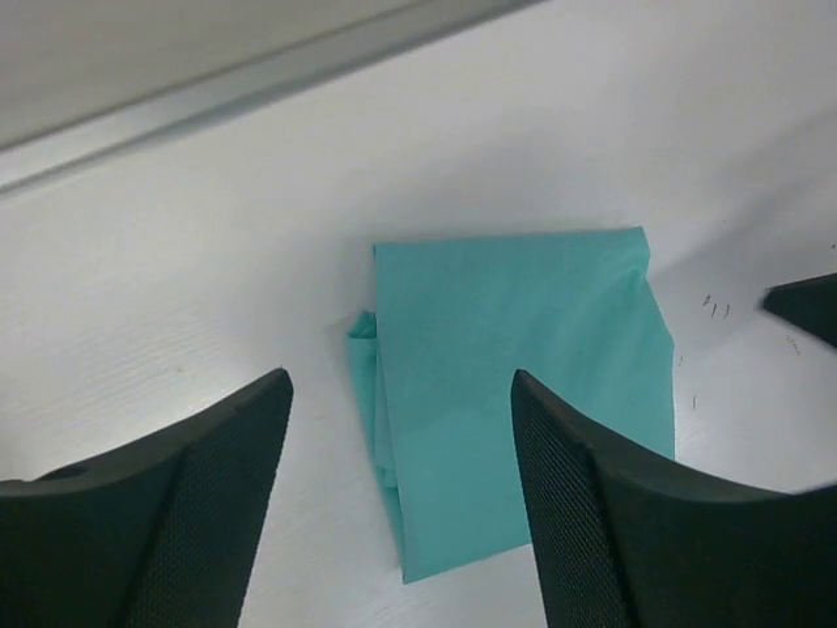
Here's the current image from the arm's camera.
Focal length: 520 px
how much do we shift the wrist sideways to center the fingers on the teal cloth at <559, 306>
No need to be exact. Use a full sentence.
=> To line the gripper up with the teal cloth at <559, 306>, it needs to move 11 cm right.
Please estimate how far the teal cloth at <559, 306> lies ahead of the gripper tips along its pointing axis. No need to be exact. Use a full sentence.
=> The forward offset of the teal cloth at <559, 306> from the gripper's fingertips along the tool axis is 16 cm.
